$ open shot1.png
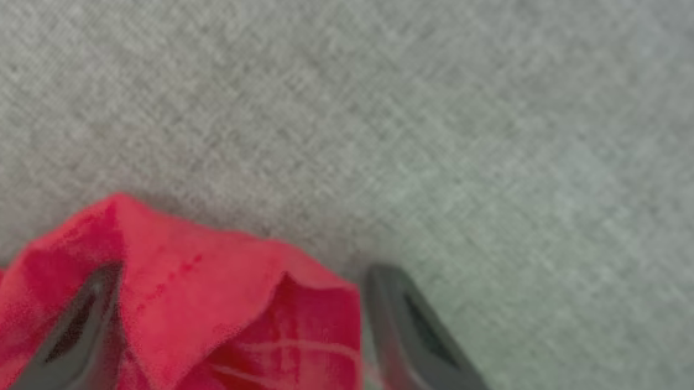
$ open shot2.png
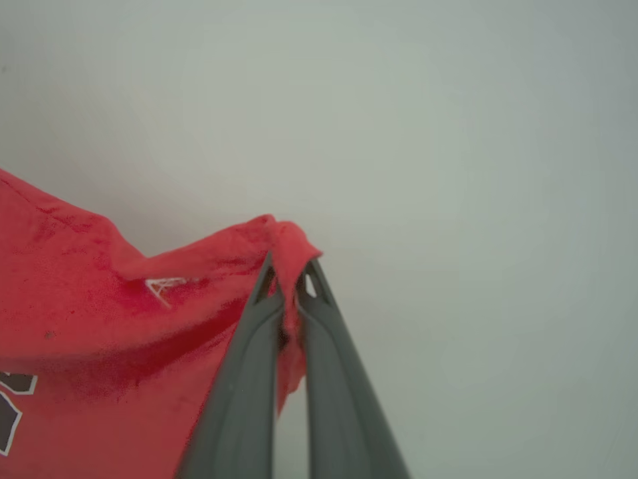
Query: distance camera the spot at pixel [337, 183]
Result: 0.24 metres
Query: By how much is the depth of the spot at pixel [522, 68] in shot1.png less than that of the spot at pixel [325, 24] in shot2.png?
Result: 0.12 metres
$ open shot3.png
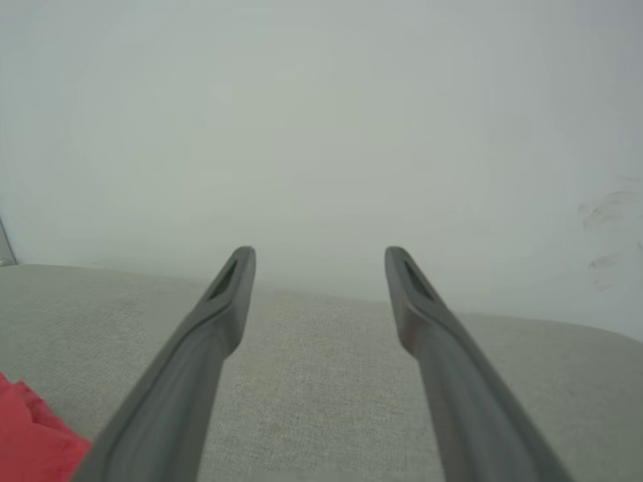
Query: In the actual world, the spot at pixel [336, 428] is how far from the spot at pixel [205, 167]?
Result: 0.56 metres
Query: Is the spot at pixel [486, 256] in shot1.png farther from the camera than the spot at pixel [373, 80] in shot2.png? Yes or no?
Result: no
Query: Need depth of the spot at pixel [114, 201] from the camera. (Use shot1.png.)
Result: 0.08 metres
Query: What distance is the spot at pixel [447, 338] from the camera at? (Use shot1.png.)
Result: 0.08 metres
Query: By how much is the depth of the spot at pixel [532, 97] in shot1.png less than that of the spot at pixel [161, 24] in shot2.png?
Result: 0.12 metres
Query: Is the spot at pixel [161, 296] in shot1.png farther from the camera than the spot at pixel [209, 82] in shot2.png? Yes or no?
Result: no
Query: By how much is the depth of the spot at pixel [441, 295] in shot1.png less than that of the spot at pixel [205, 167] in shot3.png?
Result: 0.57 metres
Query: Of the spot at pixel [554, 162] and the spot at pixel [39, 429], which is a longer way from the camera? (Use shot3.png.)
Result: the spot at pixel [554, 162]
